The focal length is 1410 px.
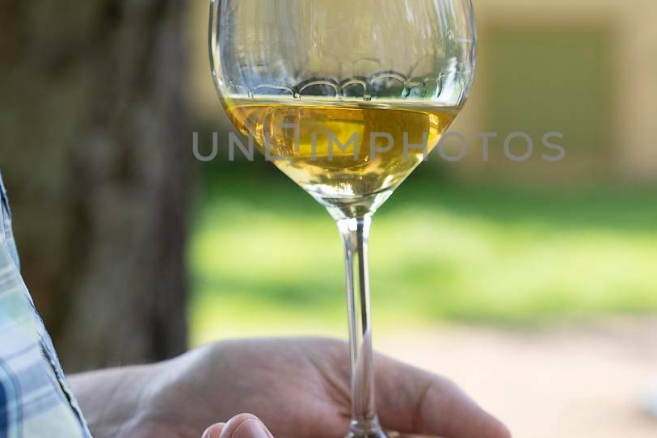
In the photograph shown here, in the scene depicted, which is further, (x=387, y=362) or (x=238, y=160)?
(x=238, y=160)

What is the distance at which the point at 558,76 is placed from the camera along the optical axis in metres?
11.0

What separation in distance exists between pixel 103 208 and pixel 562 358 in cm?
404

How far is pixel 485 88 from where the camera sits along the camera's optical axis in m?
10.9

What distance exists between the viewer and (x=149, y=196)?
2.00 meters

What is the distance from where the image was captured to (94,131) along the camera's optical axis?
6.40 feet

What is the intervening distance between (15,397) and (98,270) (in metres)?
1.33

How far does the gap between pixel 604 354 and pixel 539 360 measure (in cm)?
30

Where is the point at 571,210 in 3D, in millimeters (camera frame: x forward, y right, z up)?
(9259, 1598, 55)

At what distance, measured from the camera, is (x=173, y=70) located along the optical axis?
2.03m

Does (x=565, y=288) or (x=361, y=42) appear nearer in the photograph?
(x=361, y=42)

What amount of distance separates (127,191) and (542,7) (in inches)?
373

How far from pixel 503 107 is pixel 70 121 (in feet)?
30.3

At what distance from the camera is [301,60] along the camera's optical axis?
886 millimetres

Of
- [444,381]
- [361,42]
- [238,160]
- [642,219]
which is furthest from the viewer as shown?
[238,160]

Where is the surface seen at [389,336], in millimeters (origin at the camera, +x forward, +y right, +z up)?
(5967, 258, -493)

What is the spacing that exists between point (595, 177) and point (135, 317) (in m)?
9.33

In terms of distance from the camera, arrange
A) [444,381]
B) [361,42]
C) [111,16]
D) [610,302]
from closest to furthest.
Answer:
[361,42] → [444,381] → [111,16] → [610,302]

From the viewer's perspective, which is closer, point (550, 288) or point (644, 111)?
point (550, 288)

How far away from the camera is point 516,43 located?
36.4ft

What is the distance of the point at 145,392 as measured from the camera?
1.06m

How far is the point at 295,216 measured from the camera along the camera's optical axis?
887cm

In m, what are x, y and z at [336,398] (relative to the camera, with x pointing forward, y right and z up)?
(1.08, 0.01, -0.14)
